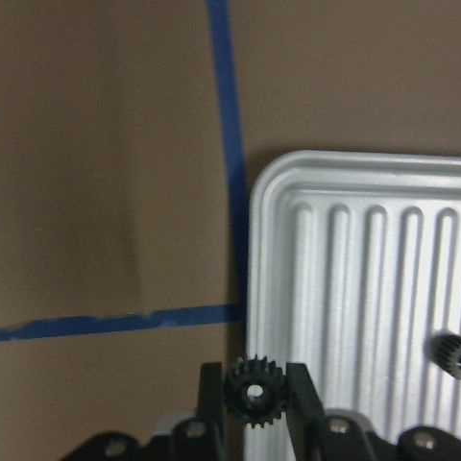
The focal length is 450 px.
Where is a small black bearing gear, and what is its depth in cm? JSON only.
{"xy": [254, 386], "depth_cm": 14.2}
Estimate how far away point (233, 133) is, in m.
0.226
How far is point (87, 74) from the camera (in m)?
0.217
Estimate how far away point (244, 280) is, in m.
0.236
